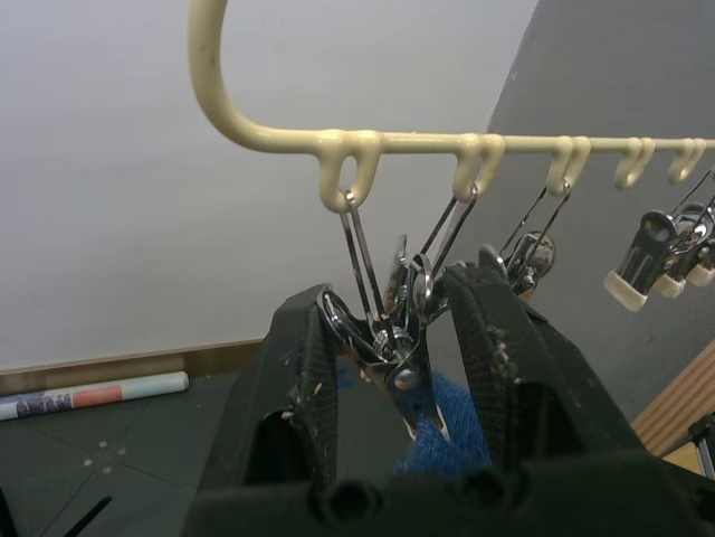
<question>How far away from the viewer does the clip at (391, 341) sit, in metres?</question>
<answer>Estimated at 0.10 m.</answer>
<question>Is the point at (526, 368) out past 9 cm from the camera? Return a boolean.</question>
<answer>false</answer>
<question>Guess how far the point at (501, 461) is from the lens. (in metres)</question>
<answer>Somewhere near 0.07 m.</answer>
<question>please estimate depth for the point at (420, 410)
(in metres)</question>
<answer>Looks like 0.10 m.</answer>
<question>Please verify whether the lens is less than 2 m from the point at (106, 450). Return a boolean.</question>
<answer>true</answer>
